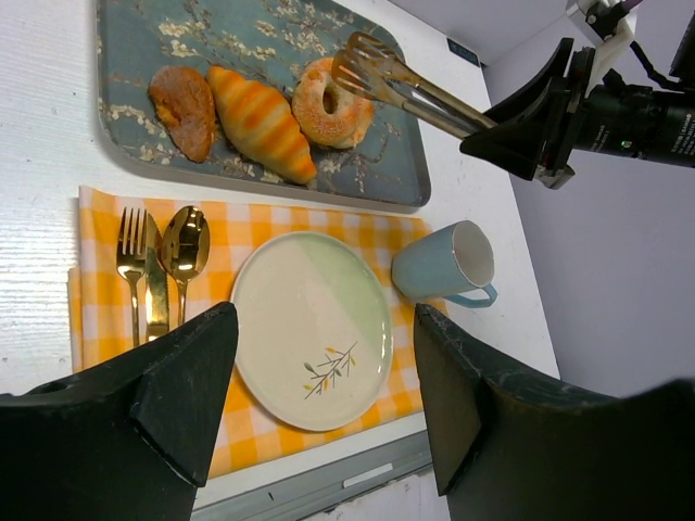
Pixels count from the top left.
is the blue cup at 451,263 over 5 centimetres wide Yes
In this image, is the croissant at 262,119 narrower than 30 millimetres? No
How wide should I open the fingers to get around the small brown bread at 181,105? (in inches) About 2.3 inches across.
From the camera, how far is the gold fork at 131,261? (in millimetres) That's 359 millimetres.
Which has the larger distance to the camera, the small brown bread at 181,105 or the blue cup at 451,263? Probably the blue cup.
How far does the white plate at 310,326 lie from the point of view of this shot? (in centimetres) I'd estimate 45.5 centimetres.
